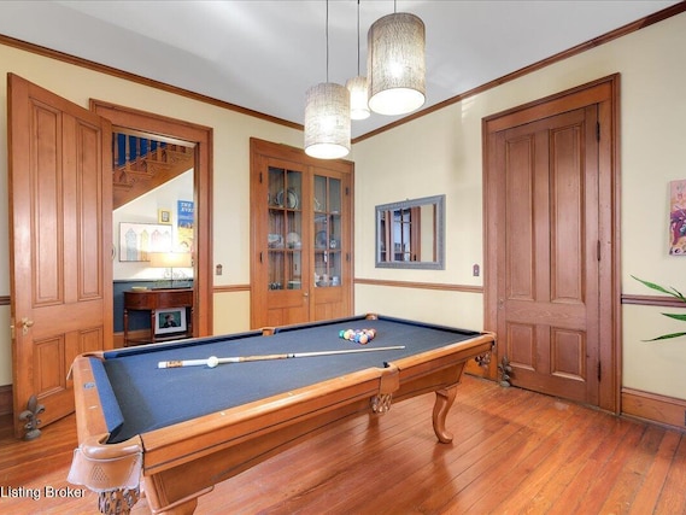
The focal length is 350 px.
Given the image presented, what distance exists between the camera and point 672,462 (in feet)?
6.65

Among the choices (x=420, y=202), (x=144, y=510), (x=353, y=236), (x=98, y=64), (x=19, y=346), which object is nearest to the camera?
(x=144, y=510)

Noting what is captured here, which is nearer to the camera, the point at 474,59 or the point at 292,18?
the point at 292,18

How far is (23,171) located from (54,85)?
102cm

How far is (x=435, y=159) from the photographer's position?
150 inches

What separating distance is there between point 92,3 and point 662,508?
13.8 ft

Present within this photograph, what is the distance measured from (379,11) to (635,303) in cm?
270

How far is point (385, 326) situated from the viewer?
8.57 feet

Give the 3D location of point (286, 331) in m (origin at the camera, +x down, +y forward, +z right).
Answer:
(0.49, 2.36, -0.38)

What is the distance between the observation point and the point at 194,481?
1096 millimetres

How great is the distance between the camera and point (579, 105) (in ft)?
9.21

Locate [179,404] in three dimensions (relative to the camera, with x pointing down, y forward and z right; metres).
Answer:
(0.50, 1.19, -0.56)

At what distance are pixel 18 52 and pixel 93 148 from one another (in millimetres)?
855

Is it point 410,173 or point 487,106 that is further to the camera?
point 410,173

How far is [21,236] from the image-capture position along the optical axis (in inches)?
87.0

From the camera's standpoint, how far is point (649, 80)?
2501 mm

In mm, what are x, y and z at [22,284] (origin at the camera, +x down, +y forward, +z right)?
(170, 2222, -2056)

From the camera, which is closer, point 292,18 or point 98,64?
point 292,18

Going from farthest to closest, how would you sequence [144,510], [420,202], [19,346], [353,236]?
[353,236] → [420,202] → [19,346] → [144,510]

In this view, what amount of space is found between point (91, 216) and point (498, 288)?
138 inches

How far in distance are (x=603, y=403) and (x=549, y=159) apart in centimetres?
195

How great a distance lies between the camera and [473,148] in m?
3.49

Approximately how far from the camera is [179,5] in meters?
2.25
